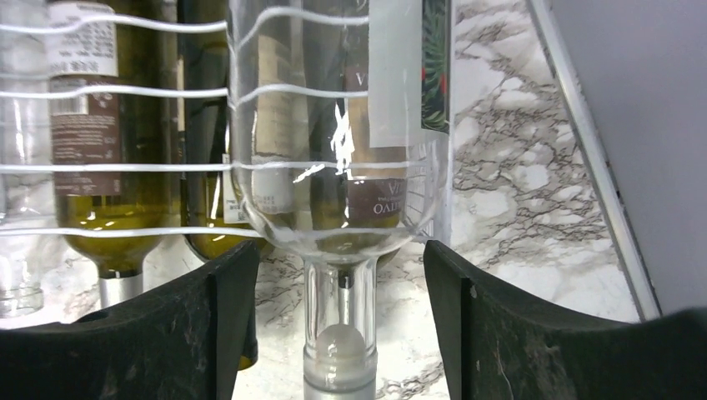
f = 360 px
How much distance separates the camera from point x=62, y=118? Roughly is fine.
24 cm
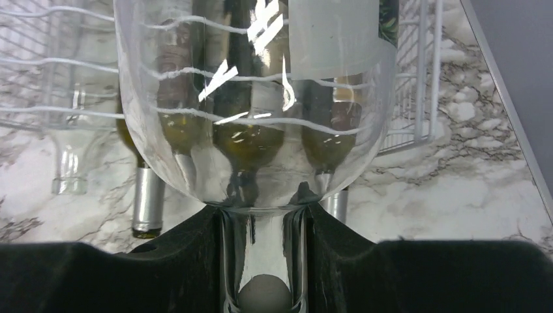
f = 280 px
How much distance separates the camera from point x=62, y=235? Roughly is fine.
33 cm
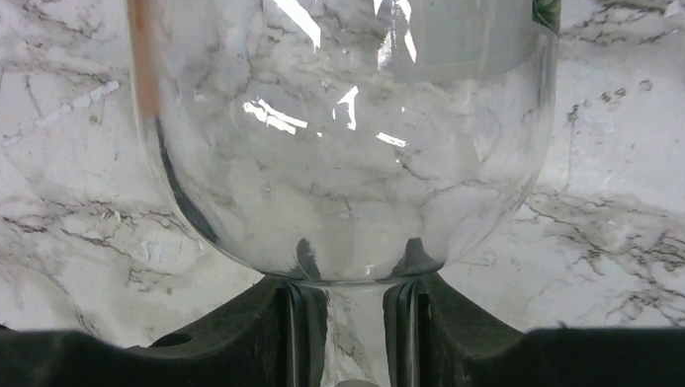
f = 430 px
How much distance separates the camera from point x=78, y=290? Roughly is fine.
27 cm
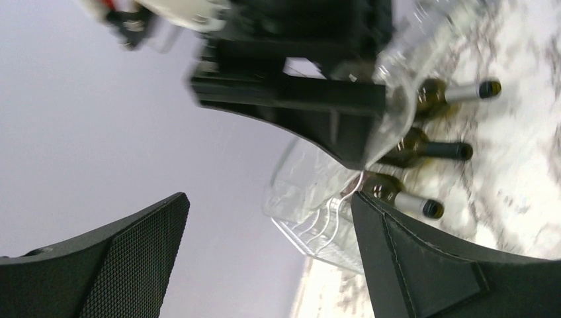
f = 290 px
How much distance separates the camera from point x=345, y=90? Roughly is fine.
14 cm
